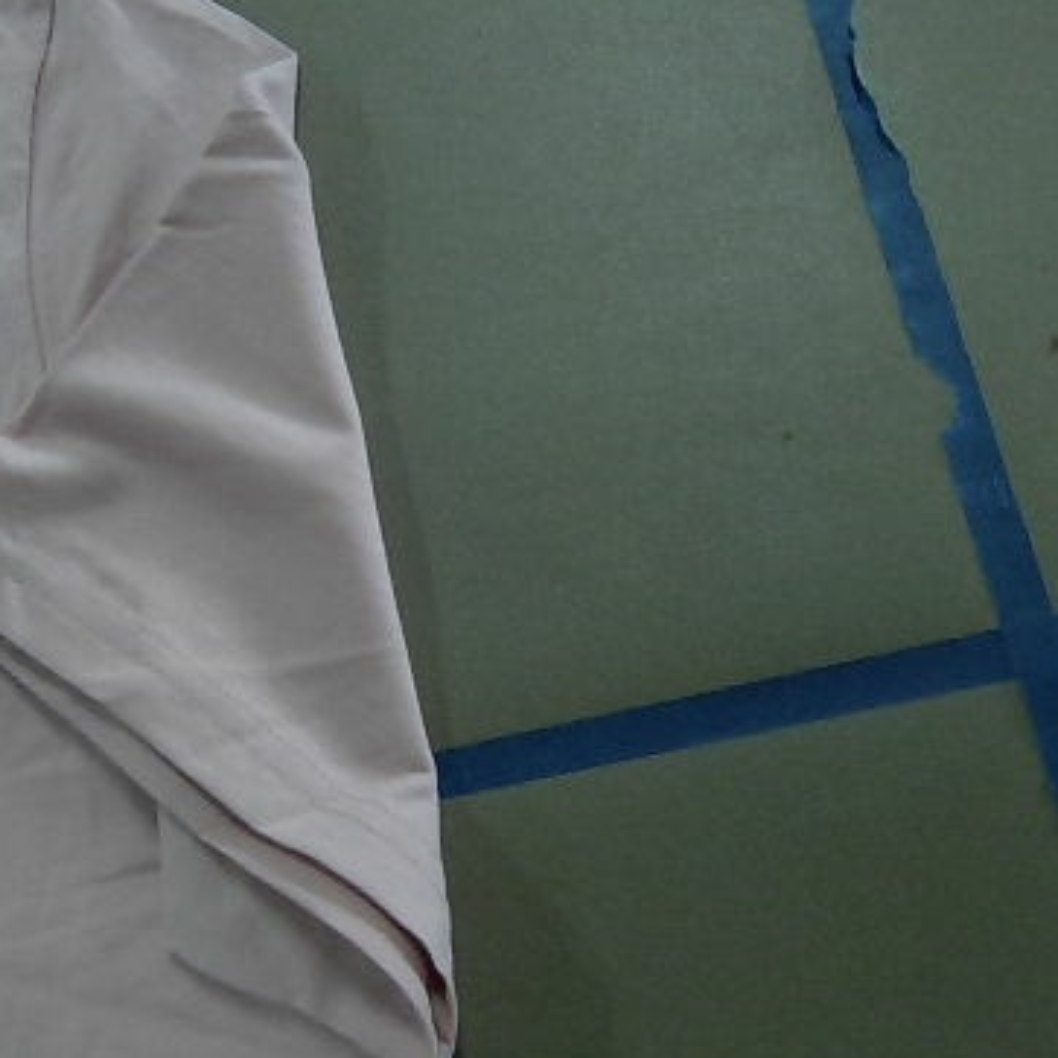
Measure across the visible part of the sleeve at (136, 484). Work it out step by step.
Physical size ≈ 23.0 cm
Endpoints: (49, 43), (236, 986)
Size in pixels = √((236 − 49)² + (986 − 43)²) = 961 px
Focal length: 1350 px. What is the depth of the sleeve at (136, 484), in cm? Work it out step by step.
Depth = focal length × physical size / size in pixels = 1350 × 23.0 / 961 = 32.3 cm
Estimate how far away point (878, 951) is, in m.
0.255
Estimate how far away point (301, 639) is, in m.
0.285
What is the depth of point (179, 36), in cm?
32.9
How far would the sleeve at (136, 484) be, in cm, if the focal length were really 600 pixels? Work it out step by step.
Depth = focal length × physical size / size in pixels = 600 × 23.0 / 961 = 14.4 cm
